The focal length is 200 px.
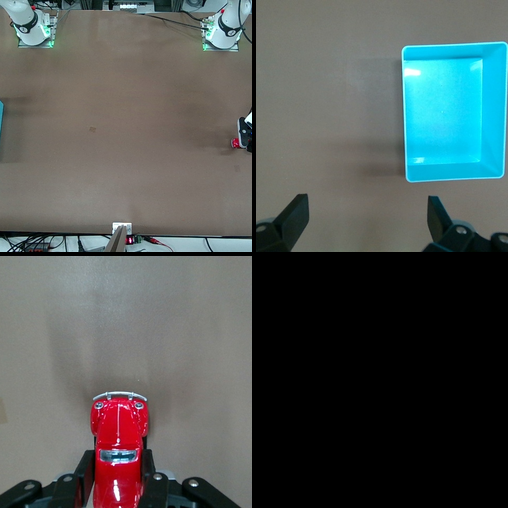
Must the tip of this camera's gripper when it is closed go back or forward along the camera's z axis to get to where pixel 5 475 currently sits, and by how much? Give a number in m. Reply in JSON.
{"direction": "forward", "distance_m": 0.020}

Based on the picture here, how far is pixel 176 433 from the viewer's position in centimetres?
17.7

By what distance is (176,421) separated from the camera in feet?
0.576

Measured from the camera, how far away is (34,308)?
166mm

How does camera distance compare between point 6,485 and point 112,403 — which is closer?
point 112,403

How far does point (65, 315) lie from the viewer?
0.166m

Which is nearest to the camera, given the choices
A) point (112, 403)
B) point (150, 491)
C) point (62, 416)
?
point (150, 491)

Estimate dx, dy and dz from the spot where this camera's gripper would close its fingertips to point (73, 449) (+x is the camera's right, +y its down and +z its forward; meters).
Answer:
(-0.040, -0.004, 0.016)

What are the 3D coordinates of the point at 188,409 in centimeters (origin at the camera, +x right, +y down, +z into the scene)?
(5.4, 2.4, 17.4)

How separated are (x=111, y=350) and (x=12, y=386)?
0.090 meters

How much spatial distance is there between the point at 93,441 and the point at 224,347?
0.451ft

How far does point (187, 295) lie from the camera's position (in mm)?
163

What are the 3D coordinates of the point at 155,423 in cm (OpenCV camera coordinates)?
(2.5, 3.6, 17.6)

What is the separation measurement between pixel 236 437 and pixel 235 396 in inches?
1.46

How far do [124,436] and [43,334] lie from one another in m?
0.105

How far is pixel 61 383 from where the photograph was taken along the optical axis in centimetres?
17.3

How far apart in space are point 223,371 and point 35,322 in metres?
0.161

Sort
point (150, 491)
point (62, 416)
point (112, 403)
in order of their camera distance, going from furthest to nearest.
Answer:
point (62, 416)
point (112, 403)
point (150, 491)

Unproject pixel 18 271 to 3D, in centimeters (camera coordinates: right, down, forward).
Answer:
(-8.5, -8.7, 16.3)

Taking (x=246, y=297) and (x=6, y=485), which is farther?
(x=6, y=485)

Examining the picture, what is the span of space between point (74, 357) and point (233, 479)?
178mm

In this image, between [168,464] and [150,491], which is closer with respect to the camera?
[150,491]

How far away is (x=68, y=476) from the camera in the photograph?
0.391ft

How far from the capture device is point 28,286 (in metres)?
0.164

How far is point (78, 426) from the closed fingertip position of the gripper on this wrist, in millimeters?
45

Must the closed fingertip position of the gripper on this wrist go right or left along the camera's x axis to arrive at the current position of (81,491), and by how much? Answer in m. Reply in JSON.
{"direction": "left", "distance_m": 0.021}

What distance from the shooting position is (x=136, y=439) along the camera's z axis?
14.7 centimetres
